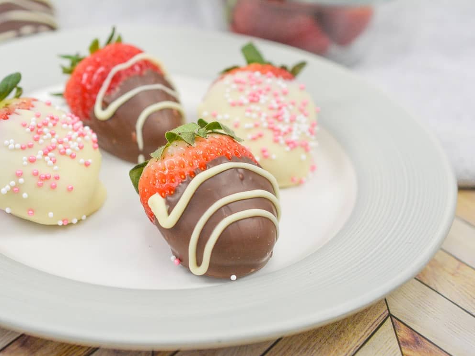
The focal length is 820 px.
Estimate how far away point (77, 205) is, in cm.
25.4
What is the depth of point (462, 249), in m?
0.263
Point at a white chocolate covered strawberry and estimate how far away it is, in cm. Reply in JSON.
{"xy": [28, 157], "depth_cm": 24.7}
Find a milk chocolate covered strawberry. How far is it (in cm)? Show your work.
Location: (210, 201)
Edge pixels: (167, 133), (256, 270)
Apparent size = sqrt((256 - 167)**2 + (270 - 133)**2) = 163 px
True size ~ 4.6 cm
Distance = focal length * true size / apparent size = 820 * 4.6 / 163 = 23.1 cm
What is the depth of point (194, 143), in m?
0.234
